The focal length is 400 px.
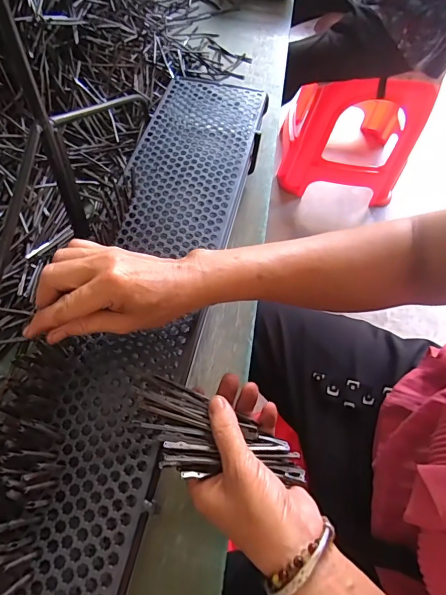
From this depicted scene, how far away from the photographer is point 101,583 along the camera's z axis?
11.46 inches

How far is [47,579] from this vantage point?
290 millimetres

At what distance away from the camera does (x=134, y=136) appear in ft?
1.912

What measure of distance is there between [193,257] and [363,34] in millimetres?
885

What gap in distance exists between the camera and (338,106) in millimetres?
1135

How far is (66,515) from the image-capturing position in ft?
1.007

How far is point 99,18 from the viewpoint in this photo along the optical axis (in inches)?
23.11

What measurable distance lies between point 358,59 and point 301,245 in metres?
0.820

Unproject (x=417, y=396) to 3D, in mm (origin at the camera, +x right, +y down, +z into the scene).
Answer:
(191, 94, 430)

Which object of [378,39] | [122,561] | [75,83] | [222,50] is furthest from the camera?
[378,39]

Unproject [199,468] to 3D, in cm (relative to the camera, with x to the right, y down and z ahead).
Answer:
(-1.9, 12.3, 31.3)

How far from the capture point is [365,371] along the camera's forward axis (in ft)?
1.634

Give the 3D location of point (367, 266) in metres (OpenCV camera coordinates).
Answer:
(0.125, -0.030, 0.356)

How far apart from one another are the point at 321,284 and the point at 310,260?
2.5 cm

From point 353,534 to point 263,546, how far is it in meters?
0.163

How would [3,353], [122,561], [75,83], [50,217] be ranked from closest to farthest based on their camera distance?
[122,561] < [3,353] < [50,217] < [75,83]

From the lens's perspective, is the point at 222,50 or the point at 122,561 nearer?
the point at 122,561

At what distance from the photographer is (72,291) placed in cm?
29.3

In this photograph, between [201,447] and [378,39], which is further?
[378,39]

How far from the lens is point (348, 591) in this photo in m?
0.283

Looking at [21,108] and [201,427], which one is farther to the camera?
[21,108]

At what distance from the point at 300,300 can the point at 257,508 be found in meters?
0.167

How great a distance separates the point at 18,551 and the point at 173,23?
863 mm
